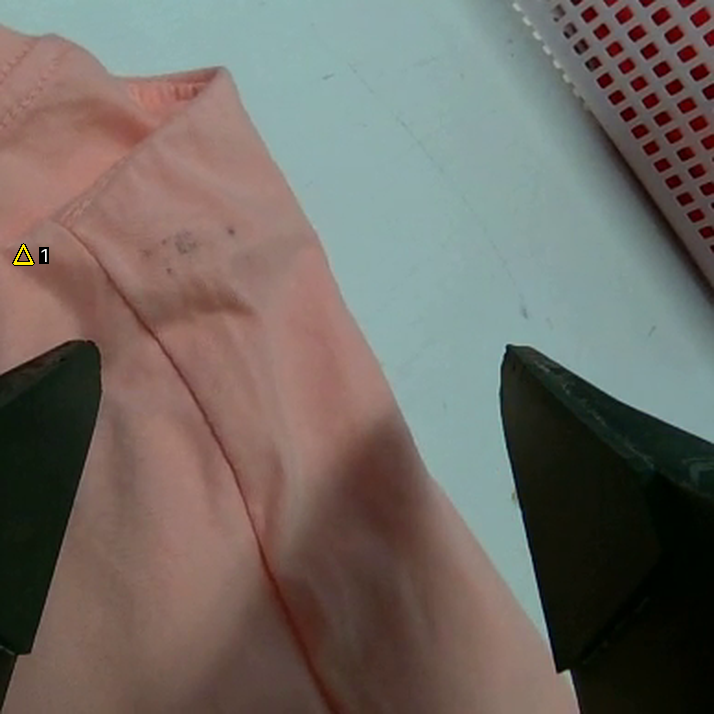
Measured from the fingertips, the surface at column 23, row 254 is 6.4 cm away.
